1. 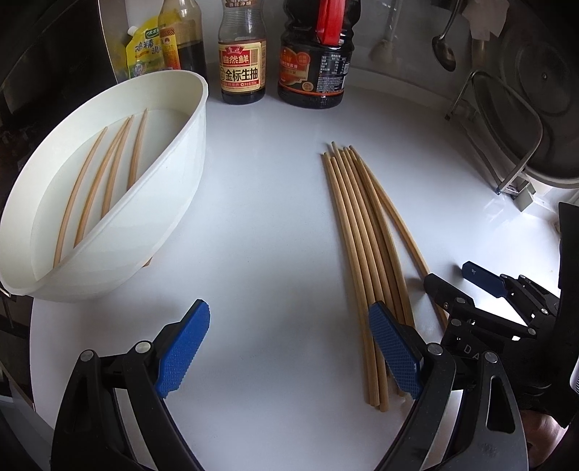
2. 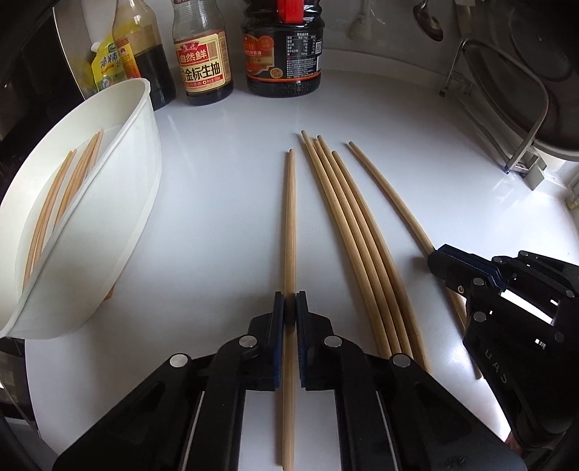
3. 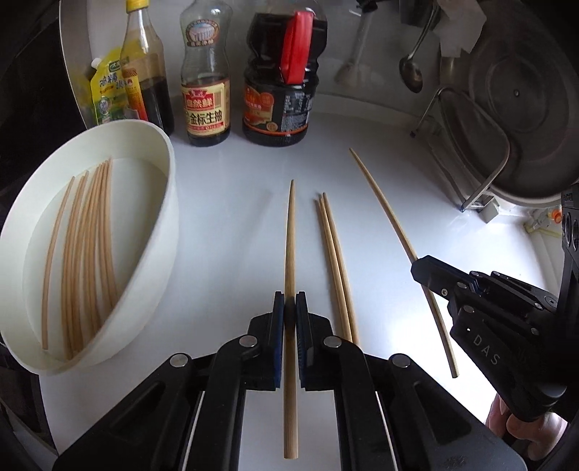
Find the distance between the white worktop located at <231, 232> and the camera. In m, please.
0.225

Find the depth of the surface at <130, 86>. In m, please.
0.180

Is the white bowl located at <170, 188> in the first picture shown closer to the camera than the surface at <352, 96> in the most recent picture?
yes

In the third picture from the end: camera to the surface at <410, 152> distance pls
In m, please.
0.251

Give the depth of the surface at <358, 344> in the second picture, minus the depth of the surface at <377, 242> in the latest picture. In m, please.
-0.130

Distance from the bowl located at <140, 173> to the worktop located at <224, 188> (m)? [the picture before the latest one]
0.068

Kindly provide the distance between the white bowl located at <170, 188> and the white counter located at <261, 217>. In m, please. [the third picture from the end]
0.080

